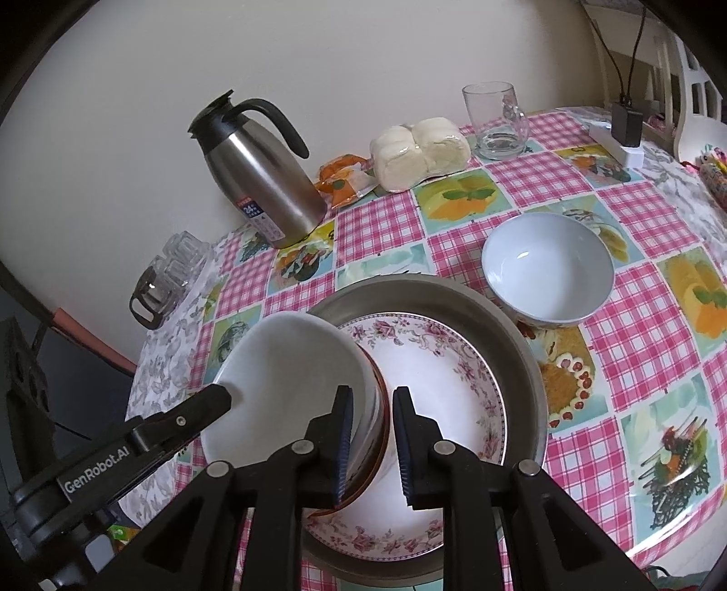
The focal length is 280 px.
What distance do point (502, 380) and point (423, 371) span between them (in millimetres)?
63

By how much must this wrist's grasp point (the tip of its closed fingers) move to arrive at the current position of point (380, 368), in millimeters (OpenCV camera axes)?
(9, 2, 93)

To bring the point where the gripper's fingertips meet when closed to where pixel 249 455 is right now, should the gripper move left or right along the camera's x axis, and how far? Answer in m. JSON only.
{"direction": "left", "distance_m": 0.070}

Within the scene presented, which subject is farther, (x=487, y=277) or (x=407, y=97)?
(x=407, y=97)

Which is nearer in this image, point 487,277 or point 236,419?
point 236,419

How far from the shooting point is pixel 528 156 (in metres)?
0.324

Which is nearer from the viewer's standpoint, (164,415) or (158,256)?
(164,415)

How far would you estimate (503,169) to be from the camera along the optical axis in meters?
0.327

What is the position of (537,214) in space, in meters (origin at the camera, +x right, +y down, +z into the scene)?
(0.153, -0.096, 0.206)

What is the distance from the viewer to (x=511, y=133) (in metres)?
0.300

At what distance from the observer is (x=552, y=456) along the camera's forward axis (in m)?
0.159

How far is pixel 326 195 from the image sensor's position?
45.9 centimetres

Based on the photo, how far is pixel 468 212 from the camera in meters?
0.313

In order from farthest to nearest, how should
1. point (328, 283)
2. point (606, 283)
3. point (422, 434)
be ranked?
point (328, 283) → point (606, 283) → point (422, 434)

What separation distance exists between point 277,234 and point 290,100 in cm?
28.6

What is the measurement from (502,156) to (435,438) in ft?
1.404

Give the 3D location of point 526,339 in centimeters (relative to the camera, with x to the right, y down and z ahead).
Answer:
(13.7, 1.6, 21.4)

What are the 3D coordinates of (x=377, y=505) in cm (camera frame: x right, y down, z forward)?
(0.6, 13.2, 16.9)

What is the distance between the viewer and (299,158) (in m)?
0.500

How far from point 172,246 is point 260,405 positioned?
0.624 meters

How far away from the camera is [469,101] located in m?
0.292

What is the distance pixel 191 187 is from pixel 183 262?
0.626 feet

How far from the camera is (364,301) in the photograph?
0.758 ft

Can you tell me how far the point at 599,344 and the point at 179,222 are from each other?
0.863 metres

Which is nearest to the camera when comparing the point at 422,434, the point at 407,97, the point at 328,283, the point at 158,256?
the point at 422,434

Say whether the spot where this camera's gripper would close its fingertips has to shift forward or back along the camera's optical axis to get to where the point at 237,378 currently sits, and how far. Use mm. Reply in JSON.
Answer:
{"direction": "forward", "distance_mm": 26}

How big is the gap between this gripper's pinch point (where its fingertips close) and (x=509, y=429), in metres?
0.083
